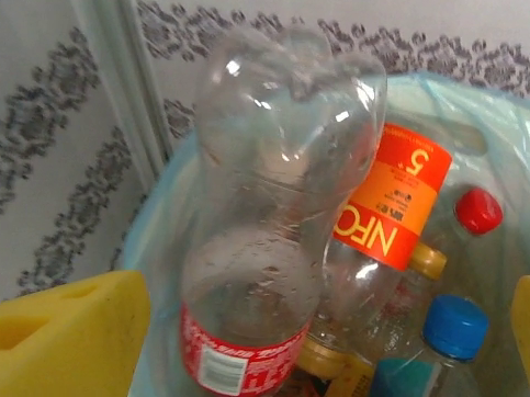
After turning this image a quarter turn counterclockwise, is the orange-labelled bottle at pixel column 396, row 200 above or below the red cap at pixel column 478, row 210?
Below.
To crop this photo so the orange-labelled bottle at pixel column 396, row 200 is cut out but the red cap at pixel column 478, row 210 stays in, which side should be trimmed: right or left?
Left.
